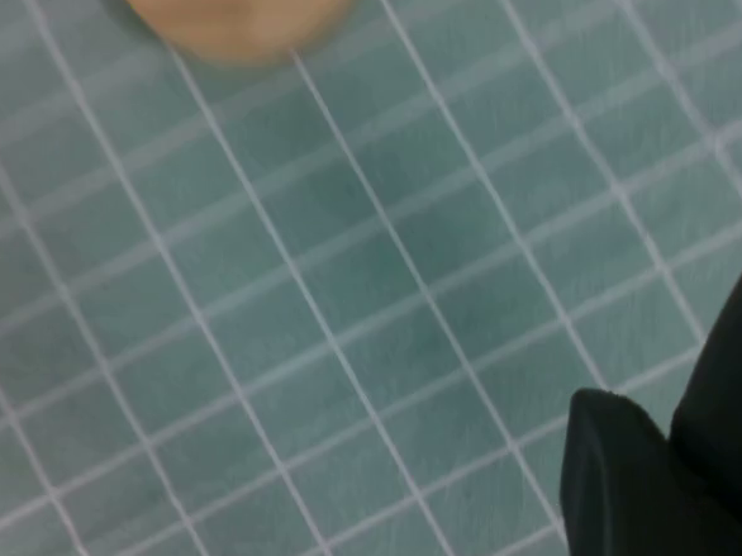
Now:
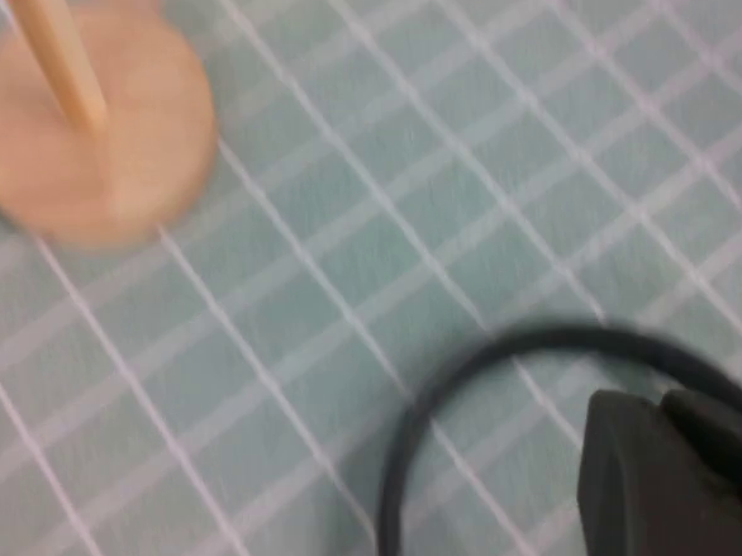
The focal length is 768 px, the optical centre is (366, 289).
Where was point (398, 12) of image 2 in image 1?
out of view
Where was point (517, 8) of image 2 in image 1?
out of view
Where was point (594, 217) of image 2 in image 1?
out of view
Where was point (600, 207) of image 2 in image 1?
out of view
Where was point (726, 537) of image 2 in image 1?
on the gripper
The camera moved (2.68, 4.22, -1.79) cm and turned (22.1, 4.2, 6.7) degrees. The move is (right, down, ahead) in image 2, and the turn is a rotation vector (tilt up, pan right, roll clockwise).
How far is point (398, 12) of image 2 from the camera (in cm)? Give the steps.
Match in image 1: out of view, so can't triangulate
Depth ≈ 36.2 cm
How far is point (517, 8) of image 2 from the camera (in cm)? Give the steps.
Match in image 1: out of view, so can't triangulate
Depth ≈ 36.3 cm
